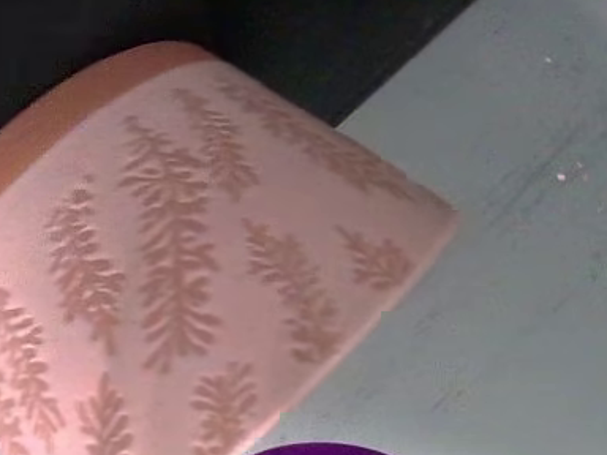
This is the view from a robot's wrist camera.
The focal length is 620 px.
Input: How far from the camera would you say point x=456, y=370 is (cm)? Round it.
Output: Around 74 cm.
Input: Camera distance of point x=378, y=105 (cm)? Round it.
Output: Somewhere near 78 cm.
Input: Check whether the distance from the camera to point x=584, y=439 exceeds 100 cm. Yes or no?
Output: no
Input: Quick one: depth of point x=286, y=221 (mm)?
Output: Estimated at 116 mm.
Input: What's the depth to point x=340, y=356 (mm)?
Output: About 105 mm from the camera.
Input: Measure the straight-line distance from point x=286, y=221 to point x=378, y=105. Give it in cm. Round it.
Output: Roughly 68 cm.
